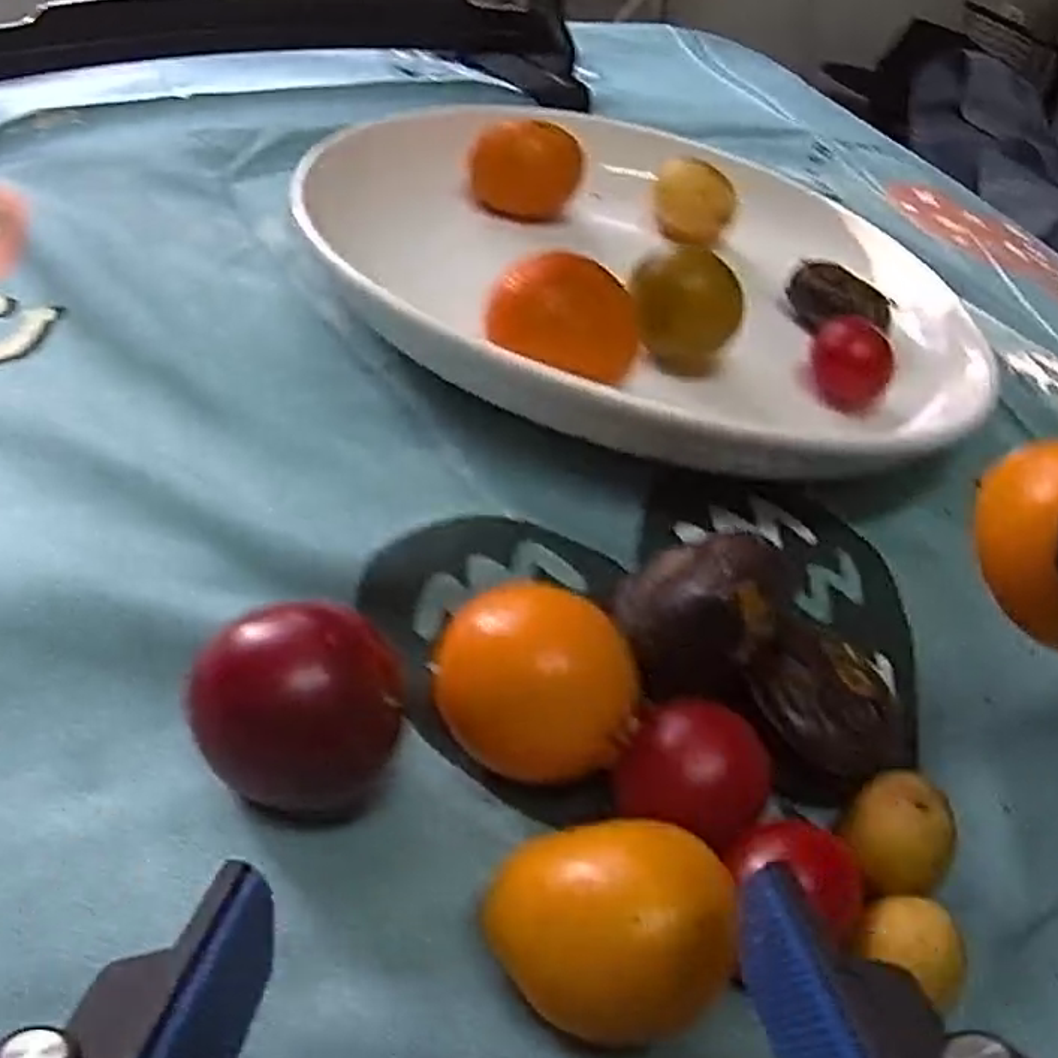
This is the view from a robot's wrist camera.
Q1. is a 0.8 inches opening between the fingers too small for the dark red plum?
A1. Yes

Q2. Answer up or down. In the frame, which way is the dark red plum from the yellow-orange fruit near 609,933?
A2. up

Q3. Getting the dark red plum to the yellow-orange fruit near 609,933 means moving it which way on screen, right or left?
A3. right

